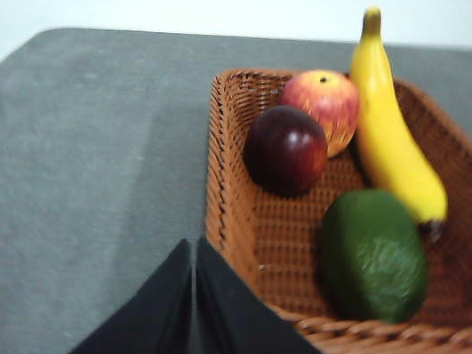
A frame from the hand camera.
### If this photo were mirrored top-to-bottom, would the avocado at x=372, y=254 appear on the right or left of the dark red-purple fruit at x=284, y=151?
A) left
B) right
B

### If the avocado at x=372, y=254 is tapped gently on its left side as the camera sees it, so it shifts a bit, are the dark red-purple fruit at x=284, y=151 and the avocado at x=372, y=254 further apart or closer together afterwards?
A) further apart
B) closer together
A

